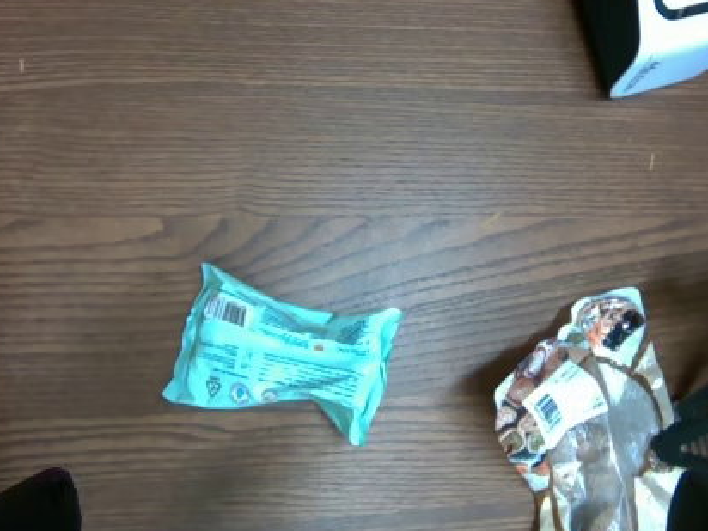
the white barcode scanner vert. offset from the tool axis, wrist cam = 3 inches up
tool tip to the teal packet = 9 inches
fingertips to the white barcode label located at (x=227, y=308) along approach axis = 9 inches
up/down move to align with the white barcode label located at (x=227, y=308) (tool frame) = 3 inches down
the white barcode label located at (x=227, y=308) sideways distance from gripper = 3 inches to the left
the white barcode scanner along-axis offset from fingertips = 12 inches
